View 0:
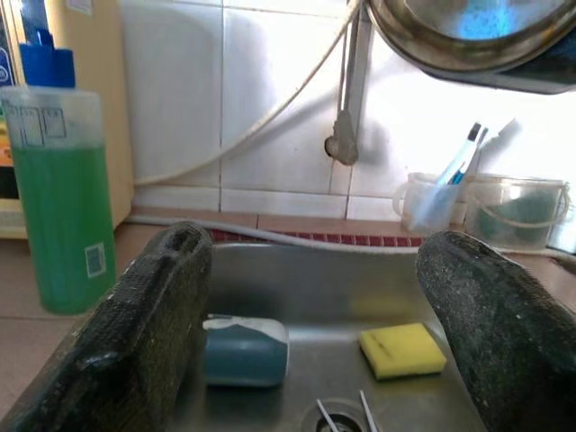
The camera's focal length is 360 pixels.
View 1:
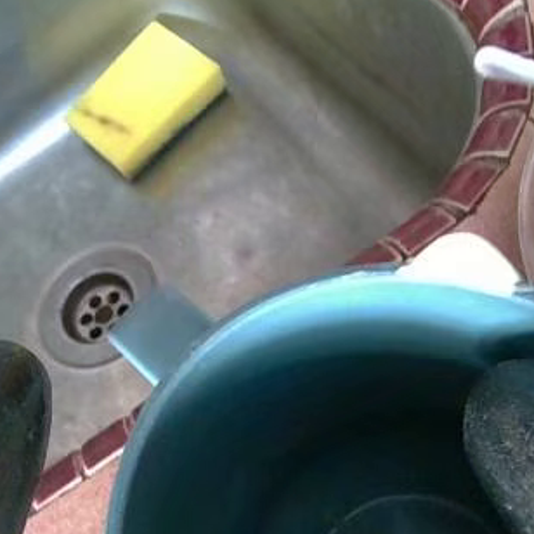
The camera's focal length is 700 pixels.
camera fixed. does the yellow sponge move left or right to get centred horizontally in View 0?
Left
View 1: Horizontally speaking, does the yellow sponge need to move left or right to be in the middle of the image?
Right
